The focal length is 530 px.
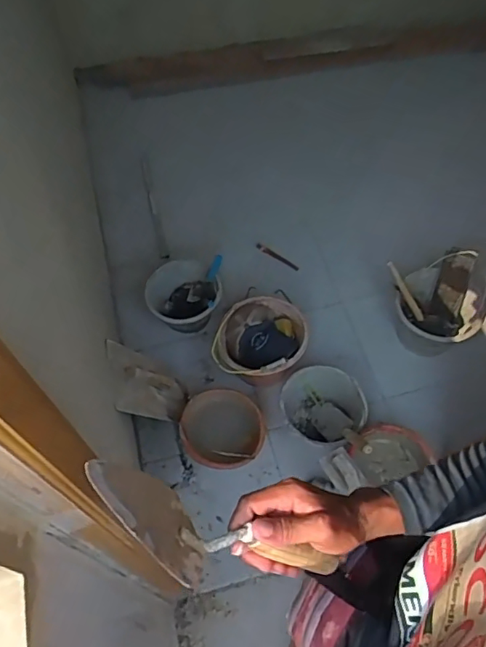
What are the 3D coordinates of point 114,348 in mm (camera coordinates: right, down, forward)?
(-354, 71, 1469)

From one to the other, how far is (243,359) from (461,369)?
2.401 feet

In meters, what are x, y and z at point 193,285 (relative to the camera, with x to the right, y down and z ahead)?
(-0.170, -0.130, 1.843)

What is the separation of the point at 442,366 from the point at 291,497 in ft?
4.54

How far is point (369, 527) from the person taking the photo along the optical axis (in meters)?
0.49

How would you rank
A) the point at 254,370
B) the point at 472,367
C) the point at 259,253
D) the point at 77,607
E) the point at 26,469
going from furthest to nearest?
the point at 259,253 → the point at 472,367 → the point at 254,370 → the point at 77,607 → the point at 26,469

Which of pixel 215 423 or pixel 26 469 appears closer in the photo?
pixel 26 469

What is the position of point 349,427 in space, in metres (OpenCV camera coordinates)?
(0.297, 0.289, 1.449)

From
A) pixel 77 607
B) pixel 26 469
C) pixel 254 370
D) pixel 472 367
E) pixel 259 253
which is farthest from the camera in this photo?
pixel 259 253

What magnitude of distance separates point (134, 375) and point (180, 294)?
0.44m

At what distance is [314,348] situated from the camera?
1.82 metres

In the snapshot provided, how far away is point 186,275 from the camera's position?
1862 millimetres

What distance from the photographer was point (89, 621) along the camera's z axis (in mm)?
1276

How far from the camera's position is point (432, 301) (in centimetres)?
159.8

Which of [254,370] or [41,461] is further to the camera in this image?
[254,370]

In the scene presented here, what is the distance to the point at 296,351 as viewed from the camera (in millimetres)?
1546

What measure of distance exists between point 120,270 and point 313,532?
1720 mm

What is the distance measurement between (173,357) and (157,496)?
1271 mm

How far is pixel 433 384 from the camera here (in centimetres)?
174.6

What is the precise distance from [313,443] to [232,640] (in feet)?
1.79

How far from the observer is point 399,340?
1.75 metres

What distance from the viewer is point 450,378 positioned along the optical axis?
67.25 inches

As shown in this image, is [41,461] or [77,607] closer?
[41,461]
